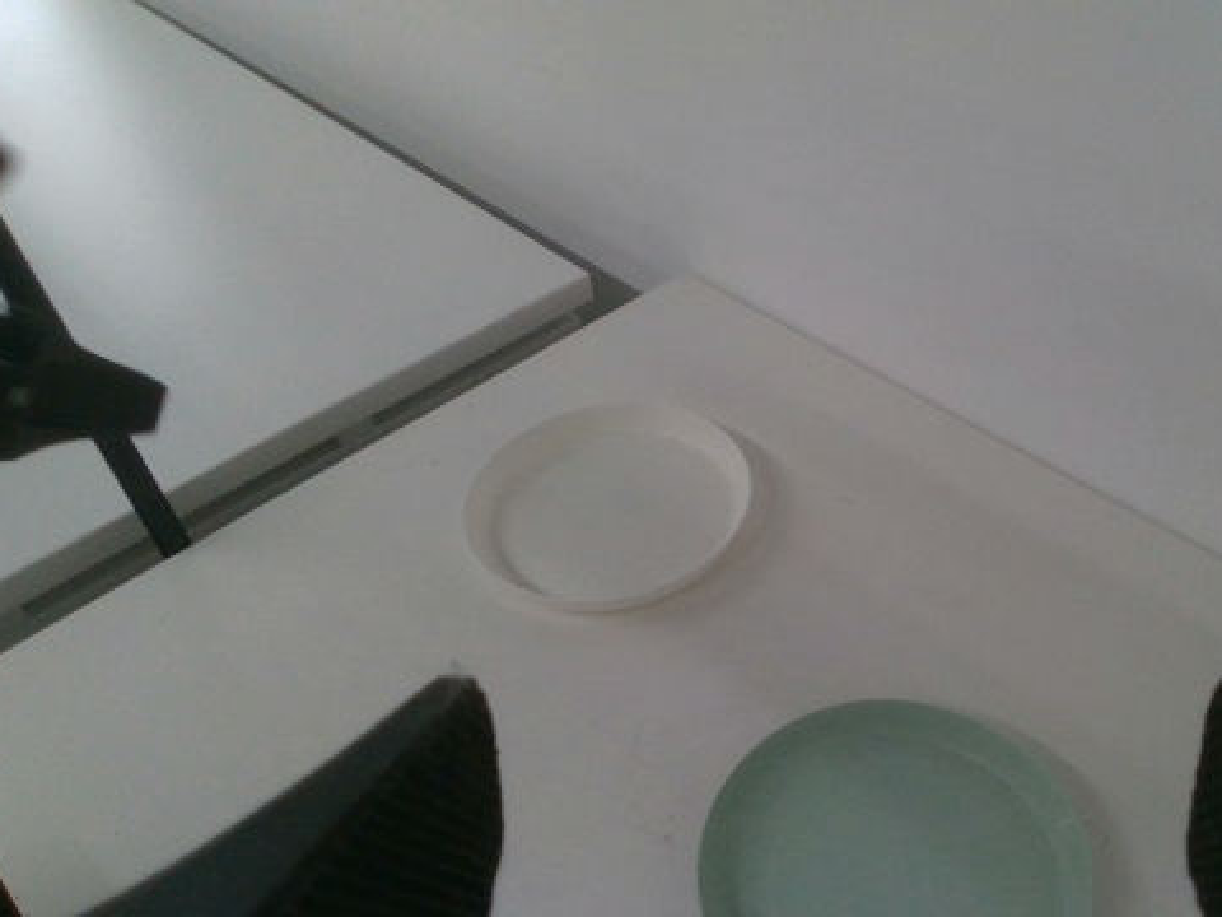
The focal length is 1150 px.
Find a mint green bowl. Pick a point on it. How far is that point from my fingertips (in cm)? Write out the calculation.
Where the fingertips would meet: at (840, 774), depth ≈ 11.9 cm
Mint green bowl: at (892, 813), depth ≈ 57.6 cm
Forward = object depth - fingertip depth = 57.6 - 11.9 = 45.7 cm
Right of the fingertips ≈ 5.4 cm
Down from the fingertips ≈ 14.3 cm
Total distance = √(forward² + right² + down²) = √(45.7² + 5.4² + 14.3²) = 48.2 cm
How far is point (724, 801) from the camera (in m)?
0.569
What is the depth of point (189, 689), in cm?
64.8
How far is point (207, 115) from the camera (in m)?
1.189
